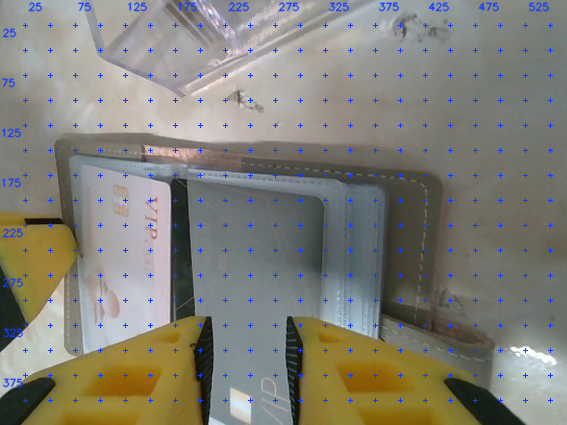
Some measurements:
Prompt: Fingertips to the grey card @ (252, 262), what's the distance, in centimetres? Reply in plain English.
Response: Distance from the claw tips to the grey card @ (252, 262) is estimated at 3.3 centimetres.

